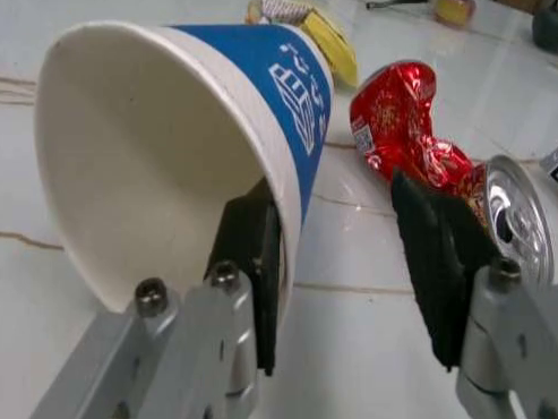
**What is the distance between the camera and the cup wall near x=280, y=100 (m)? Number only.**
0.128

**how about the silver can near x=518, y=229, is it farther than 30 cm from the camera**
No.

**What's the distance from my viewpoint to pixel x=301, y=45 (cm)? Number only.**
17.0

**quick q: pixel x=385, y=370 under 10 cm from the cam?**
No.

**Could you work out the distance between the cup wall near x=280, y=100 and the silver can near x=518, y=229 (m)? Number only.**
0.128

